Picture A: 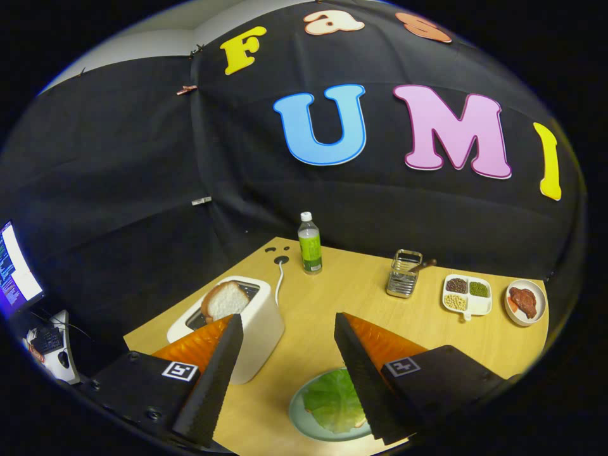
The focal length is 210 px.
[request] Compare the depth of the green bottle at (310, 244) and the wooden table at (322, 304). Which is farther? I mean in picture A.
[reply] green bottle
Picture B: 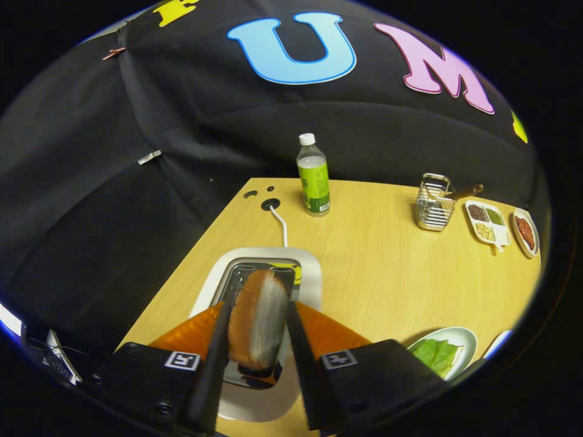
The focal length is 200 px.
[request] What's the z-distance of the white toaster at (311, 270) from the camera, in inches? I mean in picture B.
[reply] 7.0
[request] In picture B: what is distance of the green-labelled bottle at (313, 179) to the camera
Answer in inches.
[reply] 16.0
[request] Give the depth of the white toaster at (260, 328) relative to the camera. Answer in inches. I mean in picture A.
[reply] 11.8
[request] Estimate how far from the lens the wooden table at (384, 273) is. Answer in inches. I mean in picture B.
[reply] 12.4
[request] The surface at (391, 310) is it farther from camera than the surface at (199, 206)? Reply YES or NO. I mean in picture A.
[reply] NO
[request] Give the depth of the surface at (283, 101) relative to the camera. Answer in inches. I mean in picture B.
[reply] 17.9
